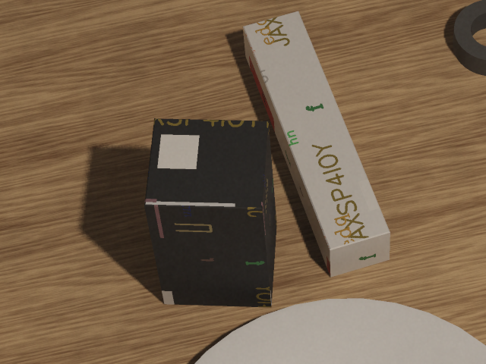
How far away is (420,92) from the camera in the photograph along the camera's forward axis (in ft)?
4.046

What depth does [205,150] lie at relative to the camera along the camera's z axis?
1.062 metres

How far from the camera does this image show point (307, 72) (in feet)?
3.942

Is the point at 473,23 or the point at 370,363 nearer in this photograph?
the point at 370,363

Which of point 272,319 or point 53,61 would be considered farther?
point 53,61

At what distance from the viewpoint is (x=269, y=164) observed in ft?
3.571

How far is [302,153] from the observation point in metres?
1.165

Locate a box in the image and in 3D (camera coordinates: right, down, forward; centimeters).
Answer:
[317, 145], at (5.1, -2.5, 116.8)

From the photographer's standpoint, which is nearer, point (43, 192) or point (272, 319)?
point (272, 319)

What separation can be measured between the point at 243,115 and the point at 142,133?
7.4 cm

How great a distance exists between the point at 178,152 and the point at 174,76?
20.0 cm

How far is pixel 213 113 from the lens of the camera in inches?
48.57

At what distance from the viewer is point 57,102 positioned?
1.247 metres

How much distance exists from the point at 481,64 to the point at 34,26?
33.5 centimetres

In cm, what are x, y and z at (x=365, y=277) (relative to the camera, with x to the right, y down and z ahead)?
(8.3, 6.4, 115.4)

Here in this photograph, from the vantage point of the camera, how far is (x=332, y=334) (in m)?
1.117

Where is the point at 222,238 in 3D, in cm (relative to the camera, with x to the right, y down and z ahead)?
(-1.3, 3.6, 107.1)

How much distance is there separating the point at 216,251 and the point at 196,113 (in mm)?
177
